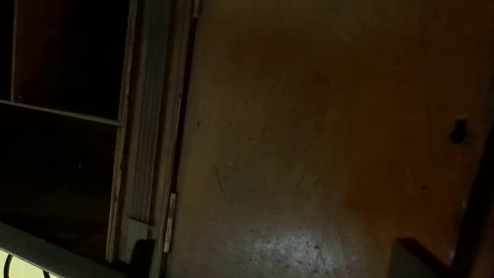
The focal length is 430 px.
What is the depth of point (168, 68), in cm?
25.3
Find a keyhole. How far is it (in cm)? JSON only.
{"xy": [459, 132], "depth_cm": 17.1}
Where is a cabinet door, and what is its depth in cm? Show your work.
Pixel: (303, 145)
Opposite edges: (184, 133), (475, 172)
Apparent size = sqrt((475 - 184)**2 + (172 - 133)**2) = 294 px
True size ~ 14.3 cm
Depth = focal length * true size / apparent size = 430 * 14.3 / 294 = 20.9 cm
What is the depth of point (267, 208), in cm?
22.5
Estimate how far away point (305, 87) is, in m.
0.206
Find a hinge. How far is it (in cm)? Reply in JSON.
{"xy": [169, 222], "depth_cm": 26.4}
